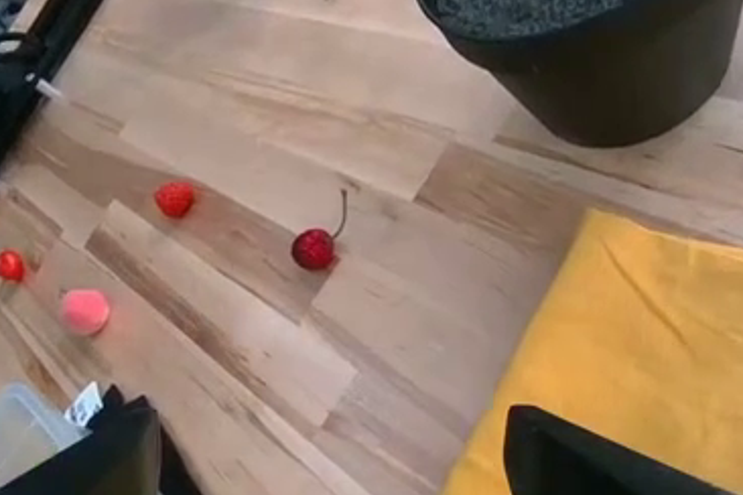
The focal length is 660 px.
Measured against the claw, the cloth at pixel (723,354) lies right.
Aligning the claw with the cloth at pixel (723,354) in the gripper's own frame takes 15cm right and 4cm down.
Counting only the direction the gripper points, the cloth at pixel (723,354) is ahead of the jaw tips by 12cm.
